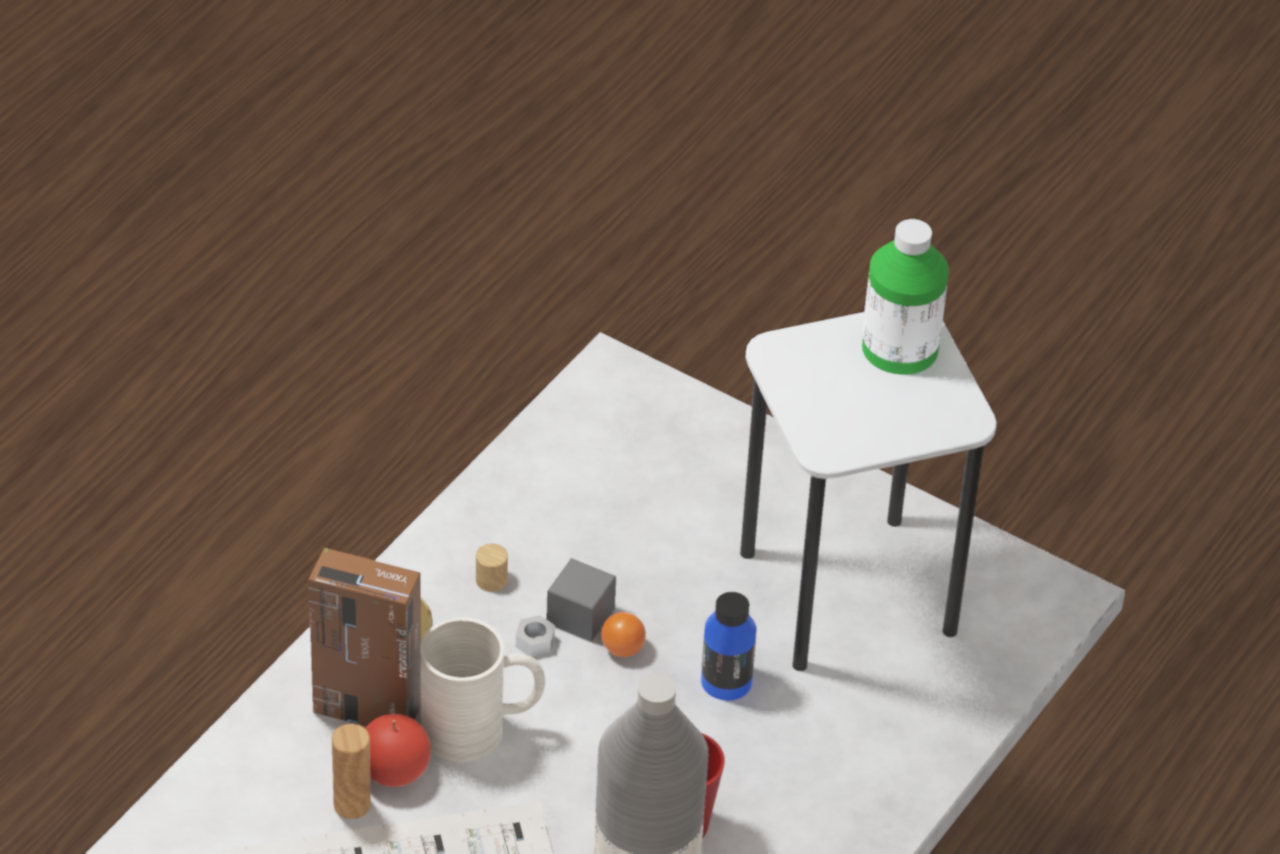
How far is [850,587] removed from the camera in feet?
11.822

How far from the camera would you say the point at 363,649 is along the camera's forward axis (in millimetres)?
3394

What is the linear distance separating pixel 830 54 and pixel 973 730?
1.779 meters

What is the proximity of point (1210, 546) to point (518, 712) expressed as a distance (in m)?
1.314

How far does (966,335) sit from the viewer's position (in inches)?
186.94

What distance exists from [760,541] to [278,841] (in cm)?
55.4

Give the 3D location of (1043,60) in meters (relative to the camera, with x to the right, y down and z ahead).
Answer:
(0.520, -0.472, 5.111)

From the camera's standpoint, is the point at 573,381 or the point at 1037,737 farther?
the point at 1037,737

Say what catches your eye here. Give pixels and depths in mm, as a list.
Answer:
- box (364, 638): 3383 mm
- ball (623, 634): 3507 mm

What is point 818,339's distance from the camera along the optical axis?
11.315 ft

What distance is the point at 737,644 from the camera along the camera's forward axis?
135.92 inches

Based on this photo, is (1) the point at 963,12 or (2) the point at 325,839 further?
(1) the point at 963,12

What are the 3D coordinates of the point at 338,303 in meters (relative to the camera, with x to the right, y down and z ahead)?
(-0.361, -0.148, 4.747)

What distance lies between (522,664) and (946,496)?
49.04 inches

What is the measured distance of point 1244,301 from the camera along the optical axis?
4.808m

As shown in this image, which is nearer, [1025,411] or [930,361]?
[930,361]

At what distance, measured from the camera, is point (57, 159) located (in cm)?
490.8

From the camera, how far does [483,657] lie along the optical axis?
3.440 meters
